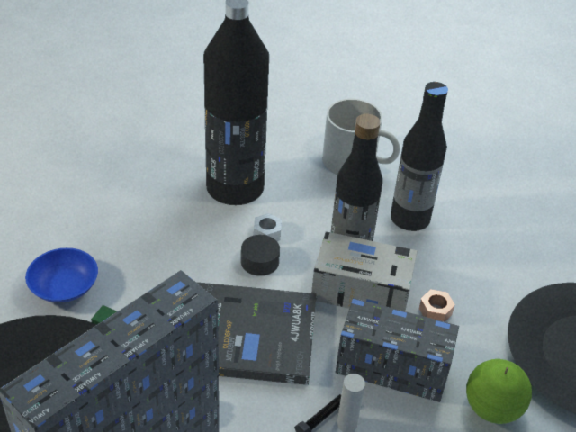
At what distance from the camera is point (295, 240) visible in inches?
48.58

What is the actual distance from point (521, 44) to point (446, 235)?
0.56 meters

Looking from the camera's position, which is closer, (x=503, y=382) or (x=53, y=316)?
(x=503, y=382)

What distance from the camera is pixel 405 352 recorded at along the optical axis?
1.00 meters

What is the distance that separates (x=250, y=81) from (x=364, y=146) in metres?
0.18

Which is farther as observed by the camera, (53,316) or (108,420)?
(53,316)

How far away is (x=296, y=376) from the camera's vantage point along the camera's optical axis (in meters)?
1.05

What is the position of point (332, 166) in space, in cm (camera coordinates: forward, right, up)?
(133.9, 6.9, 7.6)

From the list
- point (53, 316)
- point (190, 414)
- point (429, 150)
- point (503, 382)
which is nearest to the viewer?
point (190, 414)

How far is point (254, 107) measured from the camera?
116.8 centimetres

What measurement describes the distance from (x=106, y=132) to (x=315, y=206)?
0.37 m

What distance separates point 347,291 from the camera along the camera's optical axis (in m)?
1.12

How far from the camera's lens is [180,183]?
4.301 ft

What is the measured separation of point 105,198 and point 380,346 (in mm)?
496

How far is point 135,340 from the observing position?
754 mm

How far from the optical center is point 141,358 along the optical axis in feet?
2.46

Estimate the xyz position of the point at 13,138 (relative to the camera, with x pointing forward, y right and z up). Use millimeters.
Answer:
(1369, -435, 123)
